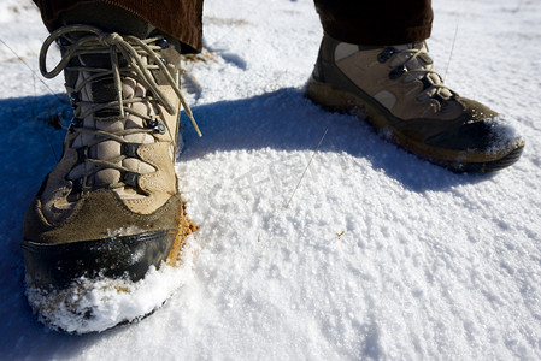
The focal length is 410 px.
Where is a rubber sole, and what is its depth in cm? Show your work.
Pixel: (404, 141)
Edges: (307, 90), (510, 165)
Size in the image = sqrt((510 - 307)**2 + (165 - 90)**2) = 216 px
Real size ~ 27.4 cm
Distance = focal length * real size / size in the image = 410 * 27.4 / 216 = 52.0 cm
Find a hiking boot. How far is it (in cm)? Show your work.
Pixel: (412, 105)
Edges: (318, 57), (516, 160)
Size in the image = sqrt((516 - 318)**2 + (160 - 57)**2) = 223 px
Real size ~ 27.6 cm
Distance = focal length * real size / size in the image = 410 * 27.6 / 223 = 50.7 cm
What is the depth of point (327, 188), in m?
0.457
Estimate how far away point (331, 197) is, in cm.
44.6
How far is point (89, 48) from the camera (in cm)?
38.4
